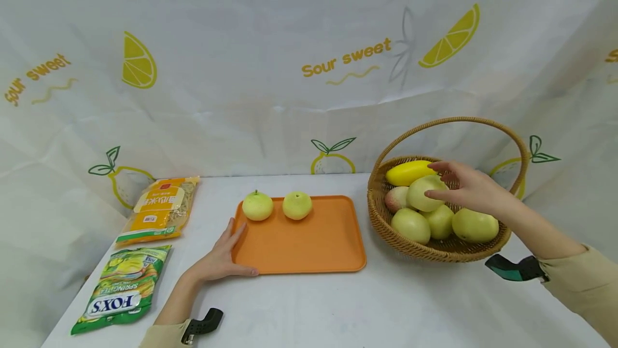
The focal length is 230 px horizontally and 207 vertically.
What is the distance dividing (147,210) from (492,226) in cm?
74.9

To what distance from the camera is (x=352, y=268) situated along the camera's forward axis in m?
0.468

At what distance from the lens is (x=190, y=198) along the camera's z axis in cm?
61.6

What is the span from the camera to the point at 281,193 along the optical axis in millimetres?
669

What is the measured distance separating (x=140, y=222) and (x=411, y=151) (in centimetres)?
72.5

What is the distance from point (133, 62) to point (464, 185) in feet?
2.053

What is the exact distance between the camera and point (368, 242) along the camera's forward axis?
0.516 meters

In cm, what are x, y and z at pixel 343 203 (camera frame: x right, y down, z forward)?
(10.7, 8.6, 59.3)

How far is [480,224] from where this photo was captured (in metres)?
0.406

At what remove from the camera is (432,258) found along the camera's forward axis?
1.273 ft

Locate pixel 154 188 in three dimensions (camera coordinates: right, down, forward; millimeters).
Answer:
(-413, 44, 627)

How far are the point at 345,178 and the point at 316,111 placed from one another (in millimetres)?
238

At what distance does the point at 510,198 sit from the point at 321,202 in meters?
0.384

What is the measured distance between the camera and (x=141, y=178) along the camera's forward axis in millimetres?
670

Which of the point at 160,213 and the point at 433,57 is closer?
the point at 433,57

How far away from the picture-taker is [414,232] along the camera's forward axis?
17.40 inches

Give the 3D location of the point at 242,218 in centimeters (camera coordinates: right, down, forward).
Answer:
(-15.0, 12.3, 56.2)

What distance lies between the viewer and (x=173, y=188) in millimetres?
617

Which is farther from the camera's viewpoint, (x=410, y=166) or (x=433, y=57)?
(x=410, y=166)

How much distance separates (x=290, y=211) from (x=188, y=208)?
28.4cm
